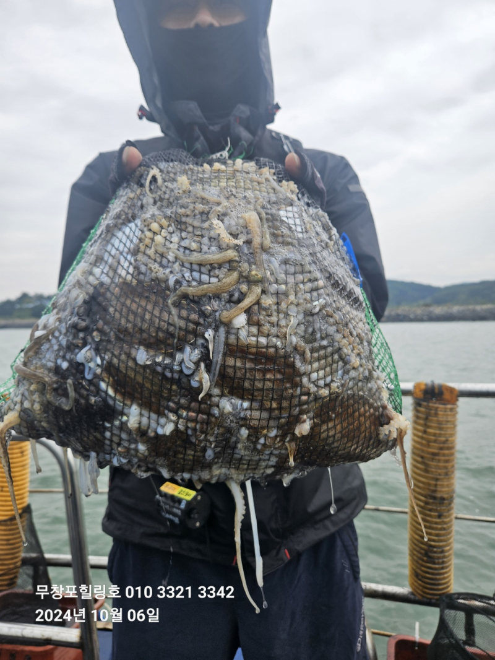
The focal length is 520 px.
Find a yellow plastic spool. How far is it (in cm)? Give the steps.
Pixel: (432, 490)
Opposite edges: (429, 597), (434, 382)
Apparent size = sqrt((434 - 429)^2 + (597 - 382)^2) = 215 px
Real size ≈ 40.2 cm
Distance = focal length * real size / apparent size = 520 * 40.2 / 215 = 97.2 cm
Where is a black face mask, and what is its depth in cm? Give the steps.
Pixel: (208, 67)
Opposite edges: (152, 49), (259, 82)
Apparent size = sqrt((259 - 152)^2 + (82 - 49)^2) = 112 px
Real size ≈ 17.0 cm
Distance = focal length * real size / apparent size = 520 * 17.0 / 112 = 78.9 cm
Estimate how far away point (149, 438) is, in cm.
56.1
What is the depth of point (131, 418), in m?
0.558
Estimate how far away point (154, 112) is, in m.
0.778
